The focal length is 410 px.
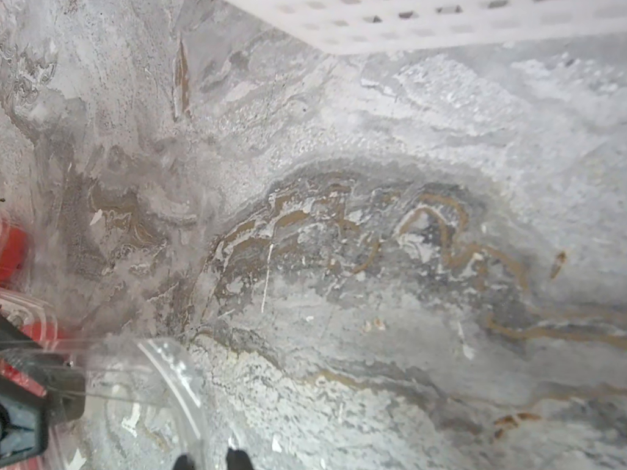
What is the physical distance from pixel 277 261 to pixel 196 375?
59mm

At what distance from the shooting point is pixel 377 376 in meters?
0.14

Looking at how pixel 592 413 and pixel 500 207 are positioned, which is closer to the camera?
pixel 592 413

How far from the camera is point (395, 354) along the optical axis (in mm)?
140

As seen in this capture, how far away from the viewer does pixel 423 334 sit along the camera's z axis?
0.454 feet

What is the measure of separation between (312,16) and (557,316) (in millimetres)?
107

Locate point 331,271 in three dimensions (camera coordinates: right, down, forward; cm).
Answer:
(0.5, 1.3, 15.7)

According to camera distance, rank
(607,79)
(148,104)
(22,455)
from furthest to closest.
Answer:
(148,104) > (607,79) > (22,455)

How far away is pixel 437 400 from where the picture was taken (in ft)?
0.43

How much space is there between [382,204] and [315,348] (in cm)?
5.4

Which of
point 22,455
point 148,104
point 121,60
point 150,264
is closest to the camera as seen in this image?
point 22,455

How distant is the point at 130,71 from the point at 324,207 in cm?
18.6

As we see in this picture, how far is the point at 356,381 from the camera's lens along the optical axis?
0.14m

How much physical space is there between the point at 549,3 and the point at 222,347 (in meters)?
0.15

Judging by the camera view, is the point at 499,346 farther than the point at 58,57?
No

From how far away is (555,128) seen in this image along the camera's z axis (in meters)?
0.14

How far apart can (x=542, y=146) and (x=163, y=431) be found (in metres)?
0.17

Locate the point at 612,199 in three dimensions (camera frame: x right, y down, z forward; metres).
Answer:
(0.075, -0.008, 0.128)

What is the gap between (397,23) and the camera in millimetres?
140

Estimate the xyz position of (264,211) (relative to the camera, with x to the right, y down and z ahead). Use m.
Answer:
(-0.022, -0.009, 0.178)

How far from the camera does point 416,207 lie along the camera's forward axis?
150 mm

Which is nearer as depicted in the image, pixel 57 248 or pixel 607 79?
pixel 607 79

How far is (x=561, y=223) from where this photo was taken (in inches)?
5.16
